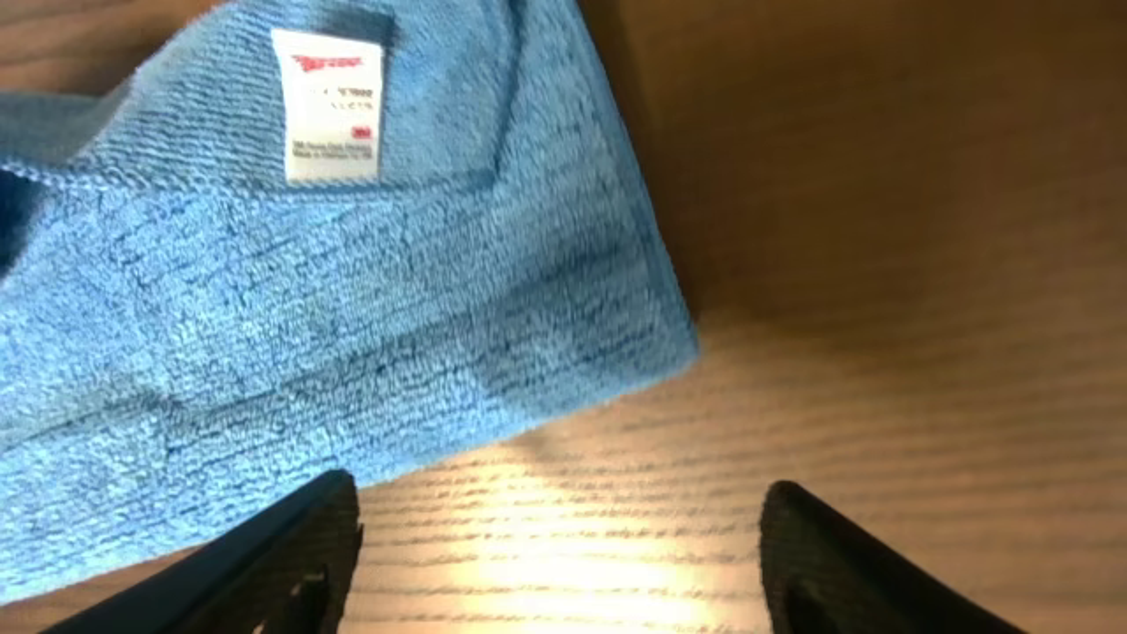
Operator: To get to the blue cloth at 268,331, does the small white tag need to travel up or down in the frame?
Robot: down
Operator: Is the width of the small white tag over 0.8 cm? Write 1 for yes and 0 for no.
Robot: 1
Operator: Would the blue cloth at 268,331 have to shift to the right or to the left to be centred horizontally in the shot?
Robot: right
